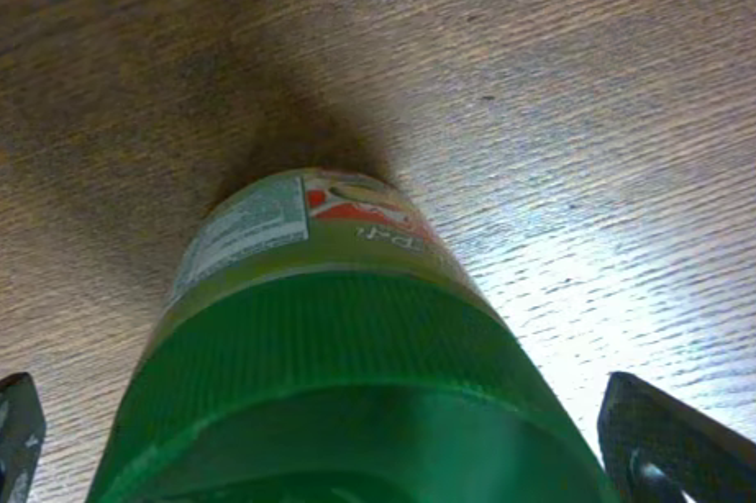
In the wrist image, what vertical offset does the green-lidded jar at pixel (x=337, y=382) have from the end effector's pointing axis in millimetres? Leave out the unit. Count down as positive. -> -32
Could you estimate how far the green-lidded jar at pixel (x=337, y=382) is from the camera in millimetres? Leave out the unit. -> 54
